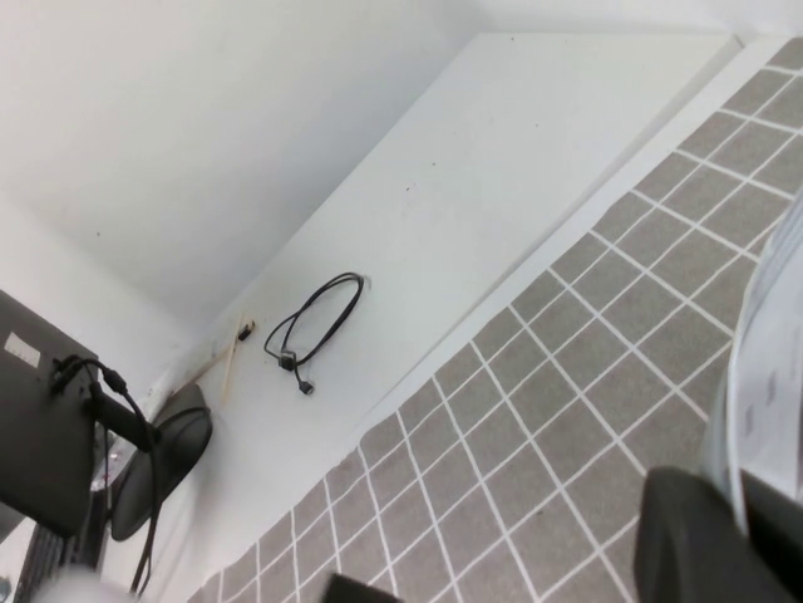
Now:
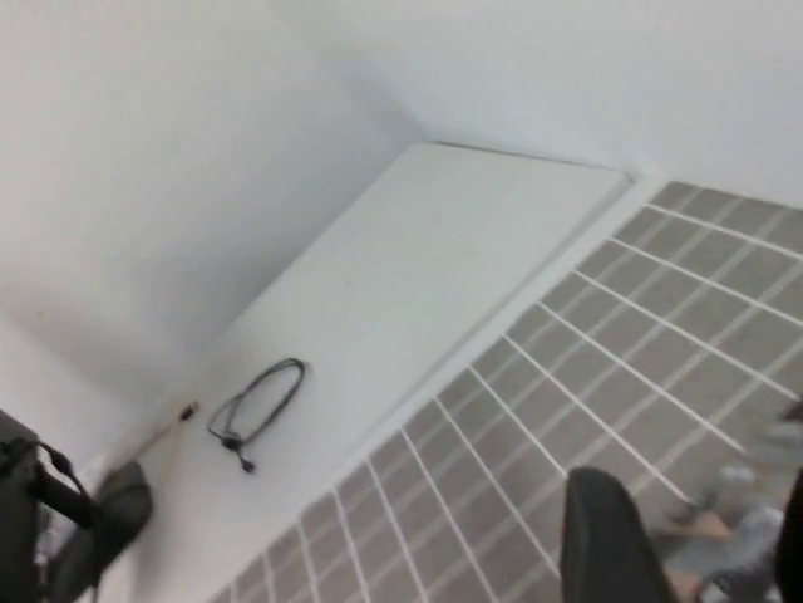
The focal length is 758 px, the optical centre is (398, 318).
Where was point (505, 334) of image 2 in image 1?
[591, 230]
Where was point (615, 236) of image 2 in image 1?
[727, 107]
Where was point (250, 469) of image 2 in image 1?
[308, 389]
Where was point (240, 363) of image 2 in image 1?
[296, 281]
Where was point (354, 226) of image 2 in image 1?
[413, 129]
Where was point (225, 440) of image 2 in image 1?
[282, 360]
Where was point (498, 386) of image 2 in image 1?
[584, 288]
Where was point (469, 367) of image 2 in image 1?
[549, 269]
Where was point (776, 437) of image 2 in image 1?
out of view
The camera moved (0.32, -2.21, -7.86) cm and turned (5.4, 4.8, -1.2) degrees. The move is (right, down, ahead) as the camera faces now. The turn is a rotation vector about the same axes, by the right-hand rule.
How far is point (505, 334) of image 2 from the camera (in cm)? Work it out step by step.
In image 1: (591, 230)
Lens distortion: small
With the camera's turn undone = (591, 230) rotated by (-5.4, -4.8, 1.2) degrees = (525, 306)
Shift in y = 306 − 334 = -28 px
Pixels from centre = 306 − 318 = -12 px
Depth = (focal length × move down − pixels from centre × move ahead) ÷ shift = (758 × (-2.21) − (-12) × (-7.86)) ÷ (-28) = (-1675.18 − 94.32) ÷ (-28) = -1769.5 ÷ (-28) = 63.2 cm
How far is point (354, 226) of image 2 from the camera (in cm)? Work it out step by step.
In image 1: (413, 129)
Lens distortion: small
With the camera's turn undone = (413, 129) rotated by (-5.4, -4.8, 1.2) degrees = (353, 203)
Shift in y = 203 − 226 = -23 px
Pixels from centre = 203 − 318 = -115 px
Depth = (focal length × move down − pixels from centre × move ahead) ÷ shift = (758 × (-2.21) − (-115) × (-7.86)) ÷ (-23) = (-1675.18 − 903.9) ÷ (-23) = -2579.08 ÷ (-23) = 112.1 cm
